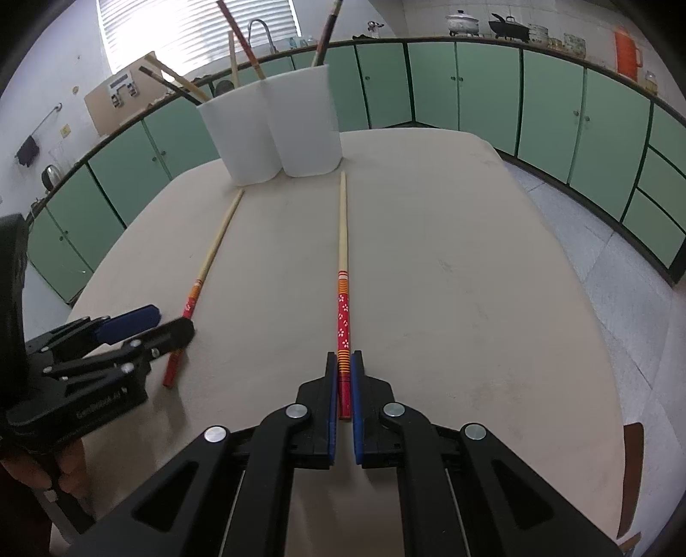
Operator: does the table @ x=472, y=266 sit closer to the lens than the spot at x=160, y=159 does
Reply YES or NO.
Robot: YES
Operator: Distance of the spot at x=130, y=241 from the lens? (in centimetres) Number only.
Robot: 29.7
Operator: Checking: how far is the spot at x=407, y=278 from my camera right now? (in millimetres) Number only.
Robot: 154
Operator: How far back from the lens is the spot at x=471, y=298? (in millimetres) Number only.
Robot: 136
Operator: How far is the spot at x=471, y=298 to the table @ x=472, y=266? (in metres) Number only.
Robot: 0.026
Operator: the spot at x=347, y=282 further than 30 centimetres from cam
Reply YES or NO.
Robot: NO
